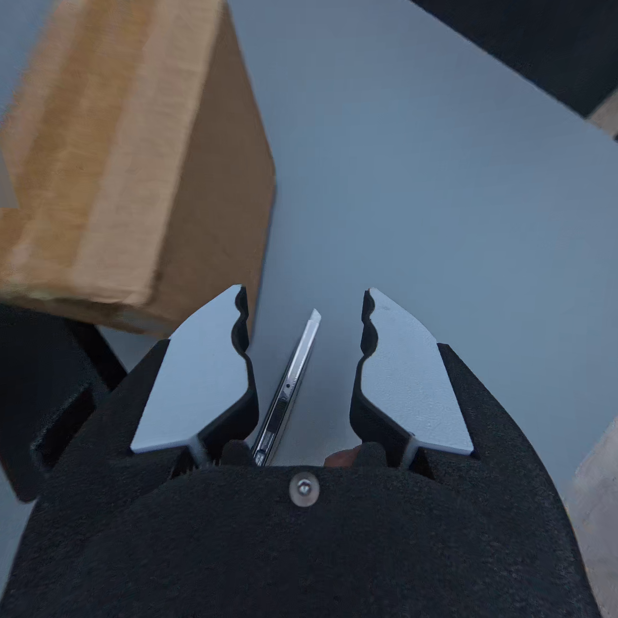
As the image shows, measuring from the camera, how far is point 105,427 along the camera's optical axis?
0.203 feet

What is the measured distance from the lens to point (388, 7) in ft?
1.208

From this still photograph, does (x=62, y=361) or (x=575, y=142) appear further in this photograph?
(x=575, y=142)

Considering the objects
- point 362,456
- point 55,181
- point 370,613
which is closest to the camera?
point 370,613

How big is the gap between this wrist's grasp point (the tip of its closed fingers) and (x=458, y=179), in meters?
0.265

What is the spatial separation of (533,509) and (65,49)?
263 mm

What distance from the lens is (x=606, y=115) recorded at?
1324 mm

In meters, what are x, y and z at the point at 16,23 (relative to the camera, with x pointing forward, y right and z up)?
(0.351, -0.396, 0.387)

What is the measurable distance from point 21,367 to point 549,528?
35.5cm

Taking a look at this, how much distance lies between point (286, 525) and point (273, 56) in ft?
1.552

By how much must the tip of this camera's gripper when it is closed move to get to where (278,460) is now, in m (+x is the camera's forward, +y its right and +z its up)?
(0.073, -0.023, -0.136)

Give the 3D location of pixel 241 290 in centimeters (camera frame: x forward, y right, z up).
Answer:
(11.7, -3.1, 0.9)

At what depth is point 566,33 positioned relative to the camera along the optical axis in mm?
326

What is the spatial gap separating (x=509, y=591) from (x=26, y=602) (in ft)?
0.235

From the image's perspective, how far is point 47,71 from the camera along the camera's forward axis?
136mm

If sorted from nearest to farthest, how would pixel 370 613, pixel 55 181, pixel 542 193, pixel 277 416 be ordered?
pixel 370 613
pixel 55 181
pixel 277 416
pixel 542 193

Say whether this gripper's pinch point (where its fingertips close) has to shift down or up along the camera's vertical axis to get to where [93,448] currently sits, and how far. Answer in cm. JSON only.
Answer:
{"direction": "down", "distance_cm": 4.1}

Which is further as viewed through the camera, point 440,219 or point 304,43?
point 304,43

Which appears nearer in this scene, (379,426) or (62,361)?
(379,426)

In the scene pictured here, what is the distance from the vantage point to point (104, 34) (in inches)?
5.46

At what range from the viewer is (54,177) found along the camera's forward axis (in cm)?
11.7

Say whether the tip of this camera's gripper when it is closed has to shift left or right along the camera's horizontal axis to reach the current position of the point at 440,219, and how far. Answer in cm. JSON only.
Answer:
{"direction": "right", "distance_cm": 14.3}

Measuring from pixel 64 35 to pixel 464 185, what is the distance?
1.122 feet

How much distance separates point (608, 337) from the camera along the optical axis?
24.6 cm

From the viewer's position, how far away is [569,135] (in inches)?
12.24

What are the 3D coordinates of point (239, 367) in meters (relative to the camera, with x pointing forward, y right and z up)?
(0.079, -0.021, -0.018)

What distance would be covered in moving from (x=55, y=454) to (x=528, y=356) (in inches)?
16.60
